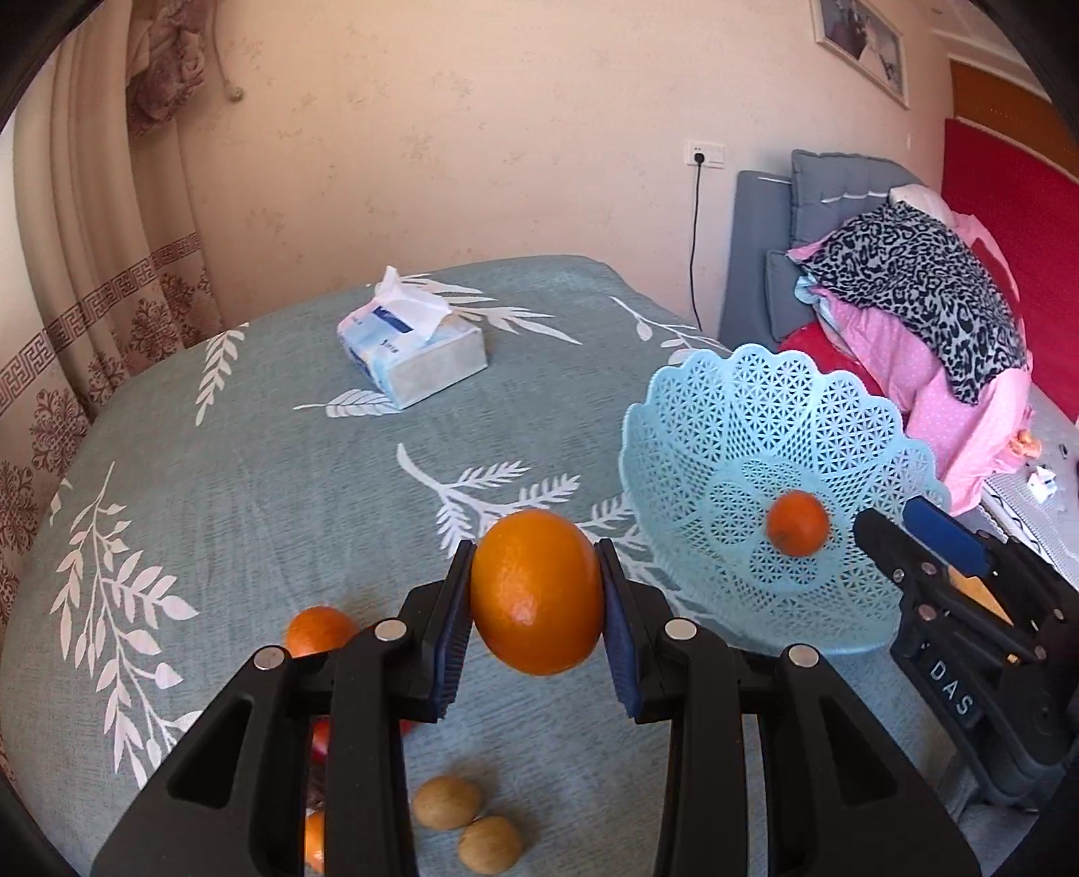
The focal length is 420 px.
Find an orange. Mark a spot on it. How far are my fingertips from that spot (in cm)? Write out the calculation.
Where the fingertips would meet: pixel (534, 554), depth ≈ 13.1 cm
Orange: pixel (537, 589), depth ≈ 9.1 cm
Forward = object depth - fingertip depth = 9.1 - 13.1 = -4.0 cm
Right of the fingertips ≈ 0.1 cm
Down from the fingertips ≈ -0.2 cm
Distance = √(forward² + right² + down²) = √((-4.0)² + 0.1² + (-0.2)²) = 4.0 cm
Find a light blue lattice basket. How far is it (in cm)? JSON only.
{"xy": [721, 436], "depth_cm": 26.9}
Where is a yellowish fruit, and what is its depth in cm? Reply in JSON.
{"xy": [451, 793], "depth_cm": 11.9}
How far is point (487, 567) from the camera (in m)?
0.097
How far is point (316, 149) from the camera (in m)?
0.724
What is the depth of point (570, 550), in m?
0.099
